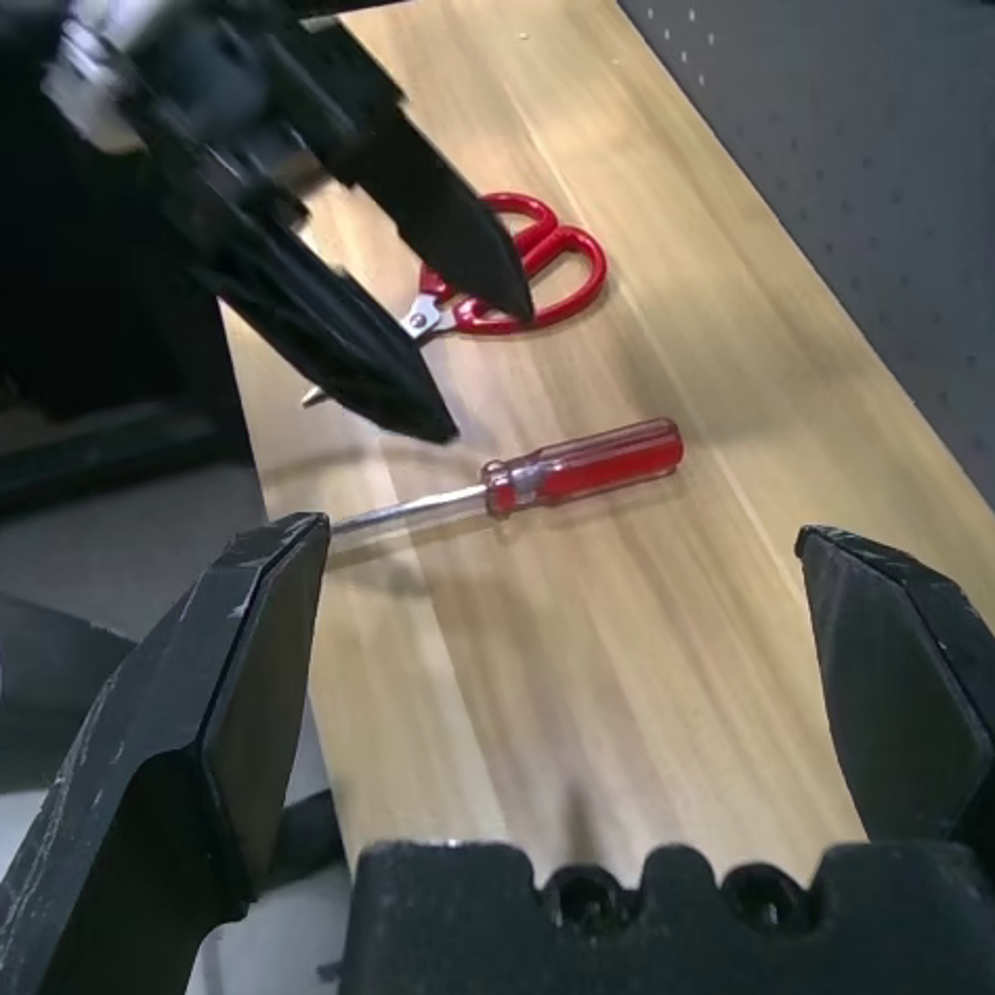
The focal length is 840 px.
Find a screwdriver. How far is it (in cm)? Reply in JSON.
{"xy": [639, 452], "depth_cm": 34.0}
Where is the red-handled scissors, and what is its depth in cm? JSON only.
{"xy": [544, 240], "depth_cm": 41.2}
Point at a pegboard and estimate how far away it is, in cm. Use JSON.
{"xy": [968, 162], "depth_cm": 30.8}
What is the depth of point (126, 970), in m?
0.073
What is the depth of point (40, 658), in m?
0.377
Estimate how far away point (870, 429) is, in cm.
36.7
